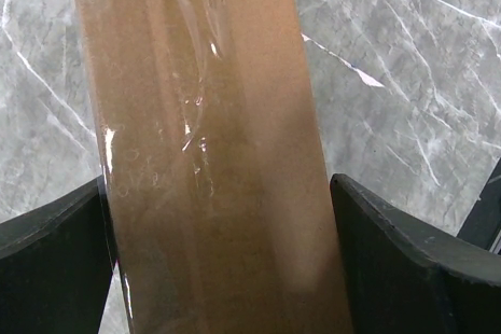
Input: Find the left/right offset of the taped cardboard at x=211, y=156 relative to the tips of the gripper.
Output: 0.3 cm left
